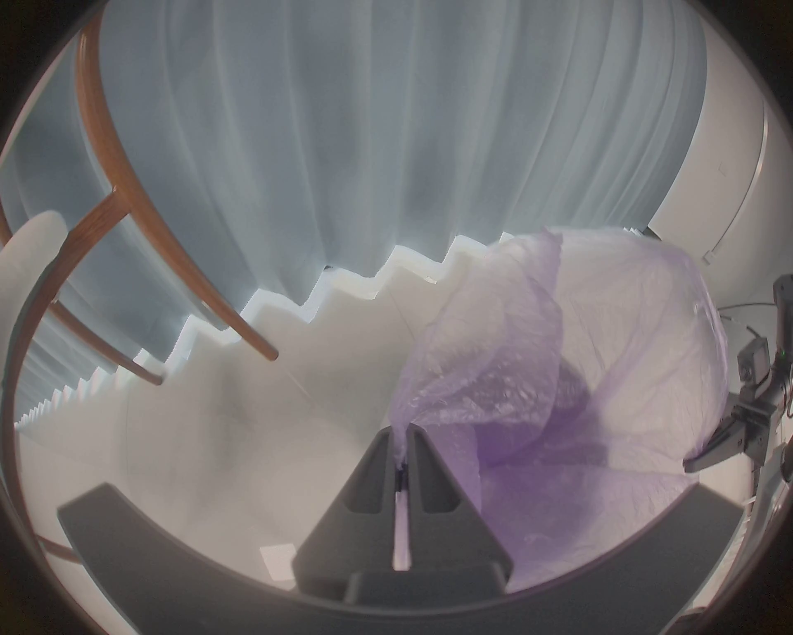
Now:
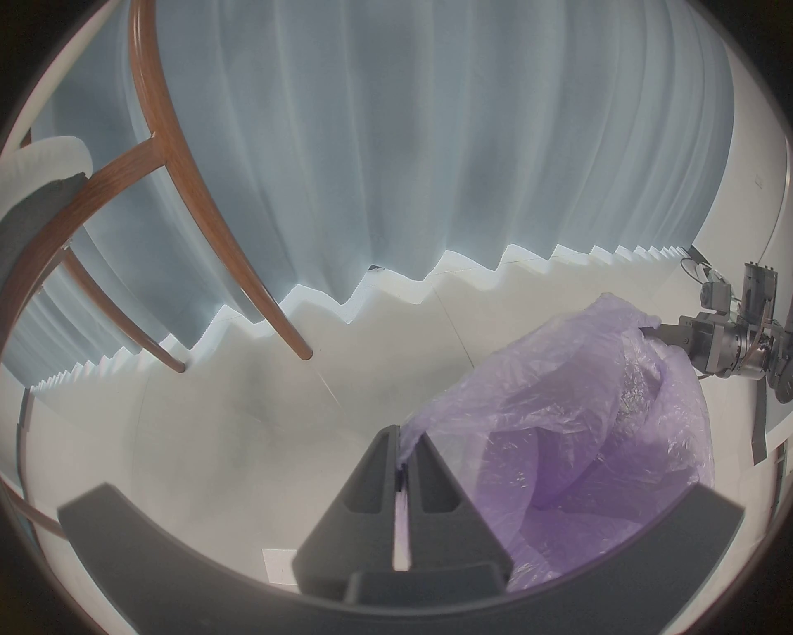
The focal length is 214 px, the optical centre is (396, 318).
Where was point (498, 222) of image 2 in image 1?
[442, 218]
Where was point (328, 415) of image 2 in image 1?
[298, 408]
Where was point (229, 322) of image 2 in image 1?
[197, 331]
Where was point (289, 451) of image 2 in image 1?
[268, 444]
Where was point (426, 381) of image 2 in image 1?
[381, 369]
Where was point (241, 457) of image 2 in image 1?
[227, 456]
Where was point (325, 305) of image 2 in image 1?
[286, 307]
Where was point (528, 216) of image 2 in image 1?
[474, 209]
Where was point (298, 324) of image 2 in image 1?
[262, 328]
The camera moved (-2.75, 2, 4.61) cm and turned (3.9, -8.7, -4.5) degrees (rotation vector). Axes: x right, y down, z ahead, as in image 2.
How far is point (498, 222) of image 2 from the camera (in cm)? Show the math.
In image 1: (442, 218)
Lens distortion: too large to triangulate
Estimated depth ≈ 42.1 cm
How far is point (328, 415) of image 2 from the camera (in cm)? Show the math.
In image 1: (298, 408)
Lens distortion: too large to triangulate
Estimated depth ≈ 33.6 cm
